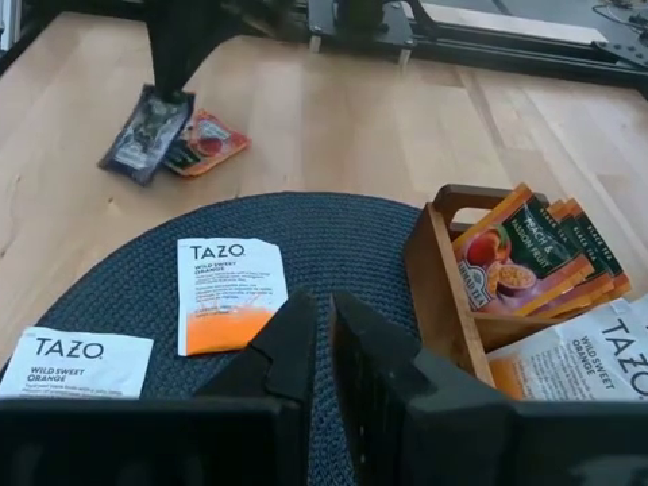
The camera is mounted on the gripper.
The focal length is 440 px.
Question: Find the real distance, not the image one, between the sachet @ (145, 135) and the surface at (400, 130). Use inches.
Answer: about 9.3in

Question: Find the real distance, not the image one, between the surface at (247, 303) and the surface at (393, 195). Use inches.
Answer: about 6.5in

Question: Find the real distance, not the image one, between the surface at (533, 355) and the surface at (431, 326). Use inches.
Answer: about 2.1in

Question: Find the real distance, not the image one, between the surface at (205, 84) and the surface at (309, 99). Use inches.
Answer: about 4.1in

